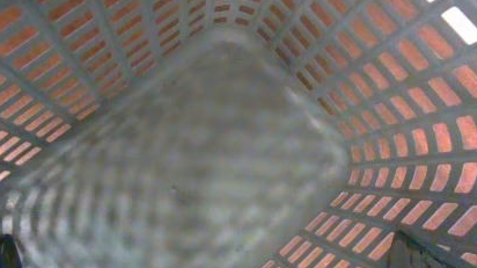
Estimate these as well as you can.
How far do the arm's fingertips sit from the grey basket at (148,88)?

33.7 cm

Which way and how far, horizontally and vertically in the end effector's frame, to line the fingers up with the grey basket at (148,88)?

left: 6.6 cm, then down: 8.0 cm

